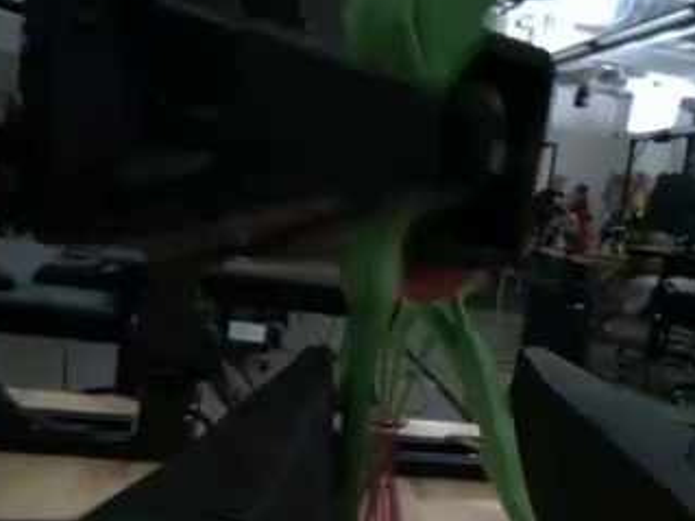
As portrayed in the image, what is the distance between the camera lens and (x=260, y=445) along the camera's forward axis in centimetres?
7.4

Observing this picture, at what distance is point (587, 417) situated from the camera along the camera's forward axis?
80mm

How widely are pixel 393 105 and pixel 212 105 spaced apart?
2.8 cm

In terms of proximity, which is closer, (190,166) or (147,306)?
(190,166)

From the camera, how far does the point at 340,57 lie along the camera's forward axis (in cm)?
10.3

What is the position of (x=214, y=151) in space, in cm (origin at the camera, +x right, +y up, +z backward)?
(-2.0, 1.7, -10.9)

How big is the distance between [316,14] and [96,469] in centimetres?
62.1

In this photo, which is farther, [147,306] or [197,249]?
[147,306]

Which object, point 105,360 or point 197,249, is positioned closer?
point 197,249

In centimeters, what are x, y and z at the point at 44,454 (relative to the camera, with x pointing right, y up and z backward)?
(-28.8, -18.4, -68.4)

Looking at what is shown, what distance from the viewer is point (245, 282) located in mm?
1141

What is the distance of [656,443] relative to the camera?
7.3 cm

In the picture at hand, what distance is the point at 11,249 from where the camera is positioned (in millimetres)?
1339

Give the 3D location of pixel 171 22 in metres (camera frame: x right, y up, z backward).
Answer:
(-0.028, 0.037, -0.112)

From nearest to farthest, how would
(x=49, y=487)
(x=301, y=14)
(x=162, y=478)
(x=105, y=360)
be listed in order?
(x=162, y=478) < (x=301, y=14) < (x=49, y=487) < (x=105, y=360)

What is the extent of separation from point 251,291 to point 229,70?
3.434ft

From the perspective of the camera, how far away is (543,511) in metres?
0.092

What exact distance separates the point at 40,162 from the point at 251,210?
0.149ft

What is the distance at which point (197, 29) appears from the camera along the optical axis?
0.361 ft

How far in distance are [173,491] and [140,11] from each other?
0.082 metres

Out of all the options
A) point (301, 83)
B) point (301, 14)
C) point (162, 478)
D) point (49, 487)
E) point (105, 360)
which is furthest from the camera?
point (105, 360)

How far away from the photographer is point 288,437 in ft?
0.250

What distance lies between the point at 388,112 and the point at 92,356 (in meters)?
1.015
